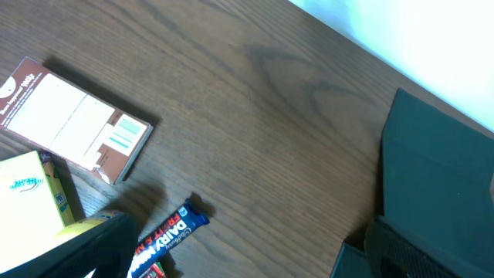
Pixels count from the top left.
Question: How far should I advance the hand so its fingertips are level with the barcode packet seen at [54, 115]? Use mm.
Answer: about 177 mm

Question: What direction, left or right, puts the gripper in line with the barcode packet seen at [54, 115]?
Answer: left

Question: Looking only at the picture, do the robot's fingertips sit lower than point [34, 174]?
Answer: yes

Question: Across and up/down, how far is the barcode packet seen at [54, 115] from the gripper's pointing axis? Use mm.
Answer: left: 207 mm, down: 22 mm

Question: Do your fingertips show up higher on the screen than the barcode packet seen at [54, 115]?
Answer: no

